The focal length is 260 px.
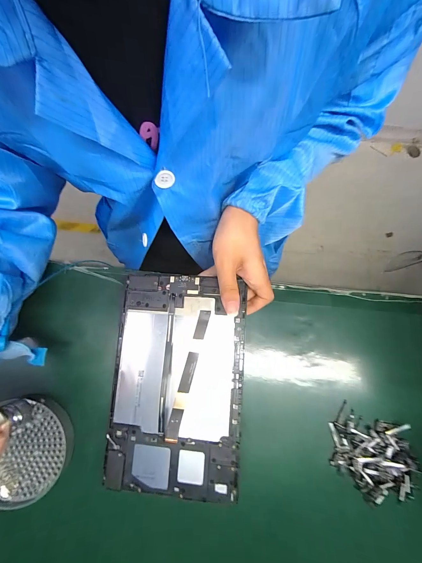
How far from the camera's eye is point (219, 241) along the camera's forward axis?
296 millimetres

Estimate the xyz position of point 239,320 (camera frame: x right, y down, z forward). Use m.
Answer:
(0.033, 0.045, 0.299)

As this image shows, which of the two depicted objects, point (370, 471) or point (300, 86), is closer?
point (300, 86)

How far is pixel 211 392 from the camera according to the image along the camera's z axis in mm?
293

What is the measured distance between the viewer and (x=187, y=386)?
0.295 m

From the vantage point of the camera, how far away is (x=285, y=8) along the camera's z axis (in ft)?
0.414

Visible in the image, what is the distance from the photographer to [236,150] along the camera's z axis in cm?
23.1

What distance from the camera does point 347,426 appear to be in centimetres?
32.0

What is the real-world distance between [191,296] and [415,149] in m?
1.484

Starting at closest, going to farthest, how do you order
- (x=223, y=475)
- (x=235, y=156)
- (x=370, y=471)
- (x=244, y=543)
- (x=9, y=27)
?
(x=9, y=27) < (x=235, y=156) < (x=223, y=475) < (x=370, y=471) < (x=244, y=543)

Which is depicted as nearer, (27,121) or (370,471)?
(27,121)

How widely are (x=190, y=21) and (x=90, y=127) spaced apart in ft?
0.314

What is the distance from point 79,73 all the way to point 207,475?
368mm

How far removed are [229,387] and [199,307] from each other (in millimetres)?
96

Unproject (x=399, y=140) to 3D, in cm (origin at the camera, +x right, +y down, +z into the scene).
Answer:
(90.9, -68.1, 123.2)

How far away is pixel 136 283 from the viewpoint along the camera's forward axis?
0.319 m

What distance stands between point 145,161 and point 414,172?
5.553ft

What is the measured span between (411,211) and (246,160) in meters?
1.545

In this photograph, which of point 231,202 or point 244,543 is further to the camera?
point 244,543

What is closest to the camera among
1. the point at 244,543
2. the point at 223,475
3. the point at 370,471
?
the point at 223,475

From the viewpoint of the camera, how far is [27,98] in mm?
198

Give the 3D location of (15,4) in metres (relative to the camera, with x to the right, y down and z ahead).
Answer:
(-0.103, -0.146, 0.135)

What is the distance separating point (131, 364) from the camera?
30.3 centimetres
